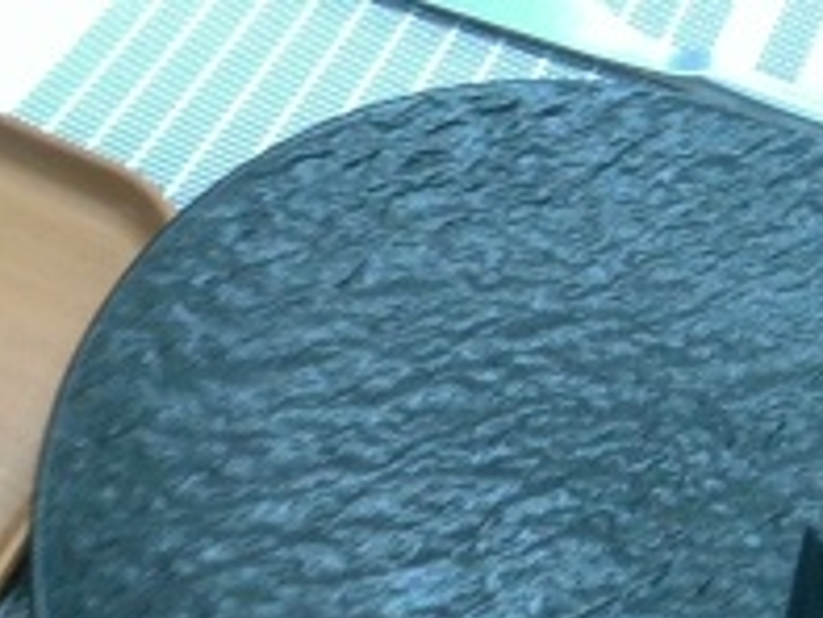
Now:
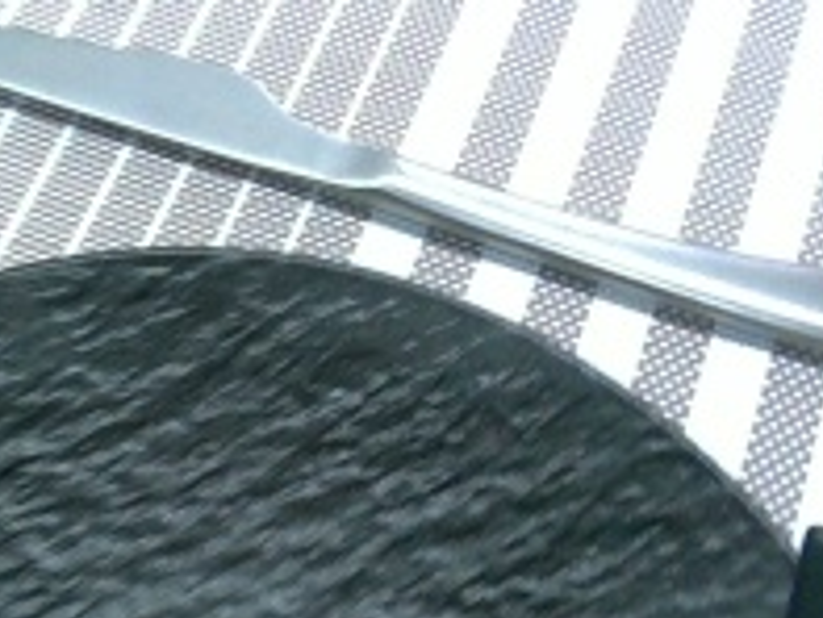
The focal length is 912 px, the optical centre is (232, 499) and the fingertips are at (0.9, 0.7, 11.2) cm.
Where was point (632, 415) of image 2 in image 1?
out of view
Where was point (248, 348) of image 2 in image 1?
[631, 154]
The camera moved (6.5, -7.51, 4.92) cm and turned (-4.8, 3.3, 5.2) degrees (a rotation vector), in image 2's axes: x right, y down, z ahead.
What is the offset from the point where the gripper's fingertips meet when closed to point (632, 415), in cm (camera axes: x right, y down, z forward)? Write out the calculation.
Same point in image 1: out of view, so can't triangulate
Estimated depth: about 13.8 cm
Right of the camera = (x - centre x) * depth / focal length = (632 - 232) * 13.8 / 912 = 6.1 cm
Down from the camera = (y - centre y) * depth / focal length = (415 - 499) * 13.8 / 912 = -1.3 cm
Offset = (right, down, depth) - fingertips = (6.1, -1.3, 13.8) - (0.9, 0.7, 11.2) = (5.2, -2.0, 2.6) cm
Would closing now pinch that exact spot? no
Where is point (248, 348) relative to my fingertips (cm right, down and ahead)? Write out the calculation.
Same point in image 1: (631, 154)
Lens distortion: small
Without the rotation = (631, 154) rotated by (4.8, -3.3, -5.2) degrees = (547, 39)
Parallax in y = 39 - 348 = -309 px
Pixels from centre = 39 - 499 = -460 px
Depth = (focal length * move down - pixels from centre * move ahead) / parallax = (912 * (-7.51) - (-460) * 4.92) / (-309) = (-6849.12 - (-2263.2)) / (-309) = -4585.92 / (-309) = 14.8 cm
Right of the camera = (x - centre x) * depth / focal length = (248 - 232) * 14.8 / 912 = 0.3 cm
Down from the camera = (y - centre y) * depth / focal length = (348 - 499) * 14.8 / 912 = -2.5 cm
Offset = (right, down, depth) - fingertips = (0.3, -2.5, 14.8) - (0.9, 0.7, 11.2) = (-0.6, -3.2, 3.6) cm
Would closing now pinch that exact spot? no
